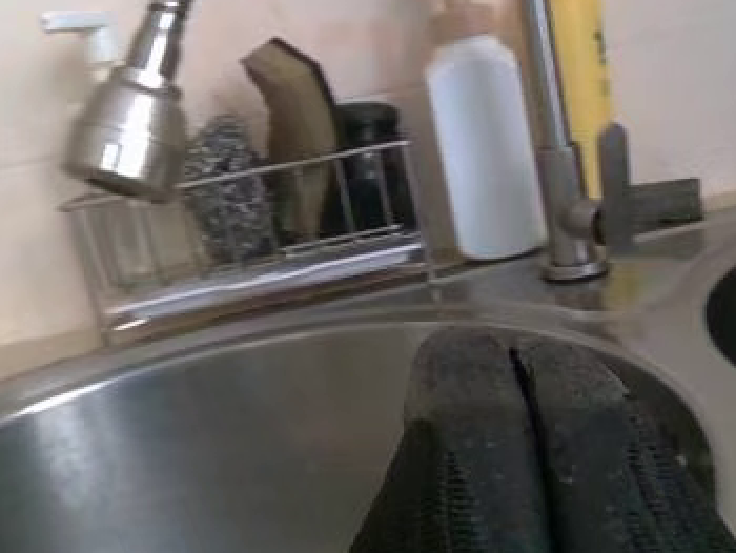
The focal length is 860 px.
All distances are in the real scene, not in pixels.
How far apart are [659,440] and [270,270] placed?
1.452 feet

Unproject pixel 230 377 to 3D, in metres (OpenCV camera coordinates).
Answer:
(-0.075, 0.055, 0.482)

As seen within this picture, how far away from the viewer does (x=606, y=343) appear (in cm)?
37.8

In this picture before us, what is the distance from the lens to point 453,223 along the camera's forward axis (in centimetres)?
52.8

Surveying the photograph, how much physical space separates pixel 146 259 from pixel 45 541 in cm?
16.7

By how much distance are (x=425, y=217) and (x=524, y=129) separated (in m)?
0.081

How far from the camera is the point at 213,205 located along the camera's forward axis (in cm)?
50.3

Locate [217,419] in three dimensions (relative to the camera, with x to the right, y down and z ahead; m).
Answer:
(-0.081, 0.078, 0.480)

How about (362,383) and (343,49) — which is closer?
(362,383)

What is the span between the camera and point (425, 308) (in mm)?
475

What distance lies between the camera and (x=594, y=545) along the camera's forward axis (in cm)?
6.0

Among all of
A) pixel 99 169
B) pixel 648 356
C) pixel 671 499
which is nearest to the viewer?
pixel 671 499

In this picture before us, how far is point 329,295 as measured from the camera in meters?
0.516

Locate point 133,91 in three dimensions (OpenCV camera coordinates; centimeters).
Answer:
(-8.1, -6.5, 30.9)

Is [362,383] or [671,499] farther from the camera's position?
[362,383]

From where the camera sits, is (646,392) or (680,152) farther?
(680,152)

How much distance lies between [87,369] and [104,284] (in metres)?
0.066

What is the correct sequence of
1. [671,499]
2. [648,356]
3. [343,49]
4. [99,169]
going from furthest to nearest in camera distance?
[343,49], [648,356], [99,169], [671,499]

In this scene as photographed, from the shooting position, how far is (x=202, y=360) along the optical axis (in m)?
0.482

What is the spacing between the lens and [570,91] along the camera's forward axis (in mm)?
515

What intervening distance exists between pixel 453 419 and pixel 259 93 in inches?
19.63

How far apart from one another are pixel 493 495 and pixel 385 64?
0.514 meters

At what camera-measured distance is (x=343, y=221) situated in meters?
0.509
